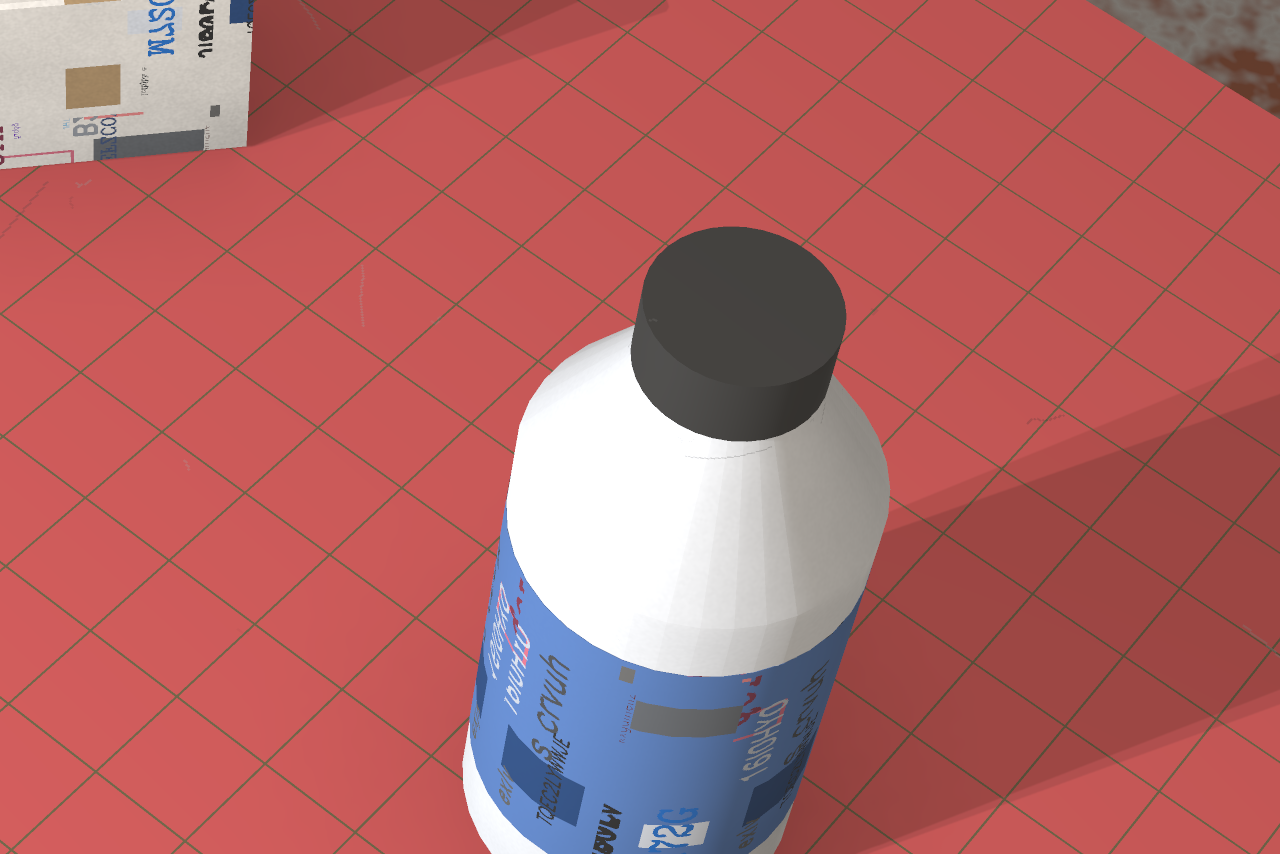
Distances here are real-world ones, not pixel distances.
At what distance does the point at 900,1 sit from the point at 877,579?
0.154m

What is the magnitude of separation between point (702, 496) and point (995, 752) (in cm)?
13.4

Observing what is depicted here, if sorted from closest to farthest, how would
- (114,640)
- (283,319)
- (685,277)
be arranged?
(685,277)
(114,640)
(283,319)

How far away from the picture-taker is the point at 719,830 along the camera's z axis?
532 mm

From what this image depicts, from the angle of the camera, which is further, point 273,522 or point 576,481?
point 273,522

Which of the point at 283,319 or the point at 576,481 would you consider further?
the point at 283,319

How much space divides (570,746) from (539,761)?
0.44 inches

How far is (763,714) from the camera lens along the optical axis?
0.504m

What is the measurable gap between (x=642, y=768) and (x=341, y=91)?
0.665 ft

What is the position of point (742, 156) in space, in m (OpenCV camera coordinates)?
(0.021, -0.056, 0.664)

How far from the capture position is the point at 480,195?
2.126 ft

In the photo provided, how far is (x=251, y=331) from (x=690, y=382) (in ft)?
0.594

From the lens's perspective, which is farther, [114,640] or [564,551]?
[114,640]

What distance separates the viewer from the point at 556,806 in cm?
52.9

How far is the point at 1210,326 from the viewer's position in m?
0.653

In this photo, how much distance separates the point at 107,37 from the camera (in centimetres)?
61.2

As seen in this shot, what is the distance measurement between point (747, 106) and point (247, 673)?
17.6 centimetres

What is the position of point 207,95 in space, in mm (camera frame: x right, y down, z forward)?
(-85, -65, 632)

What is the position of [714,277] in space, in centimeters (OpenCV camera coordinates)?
(1.1, -2.2, 46.8)

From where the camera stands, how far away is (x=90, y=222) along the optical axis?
0.631 meters

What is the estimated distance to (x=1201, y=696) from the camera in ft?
1.959

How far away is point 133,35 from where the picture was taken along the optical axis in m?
0.614

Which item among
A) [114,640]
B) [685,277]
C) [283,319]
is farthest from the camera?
[283,319]
